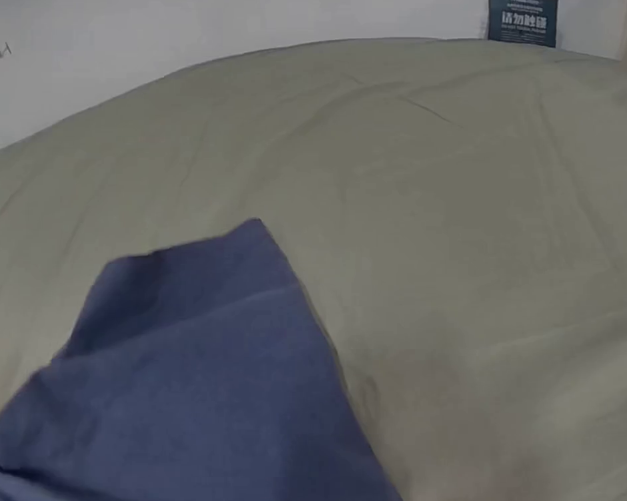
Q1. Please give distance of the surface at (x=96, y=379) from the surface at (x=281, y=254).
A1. The distance separating the surface at (x=96, y=379) and the surface at (x=281, y=254) is roughly 133mm.

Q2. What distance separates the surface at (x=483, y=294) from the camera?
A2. The surface at (x=483, y=294) appears at a camera distance of 189mm.

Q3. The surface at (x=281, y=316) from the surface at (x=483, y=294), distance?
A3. The straight-line distance between the surface at (x=281, y=316) and the surface at (x=483, y=294) is 108mm.

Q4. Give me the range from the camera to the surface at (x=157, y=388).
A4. The estimated depth of the surface at (x=157, y=388) from the camera is 174mm.

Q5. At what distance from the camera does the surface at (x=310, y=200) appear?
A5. In this image, the depth of the surface at (x=310, y=200) is roughly 275mm.

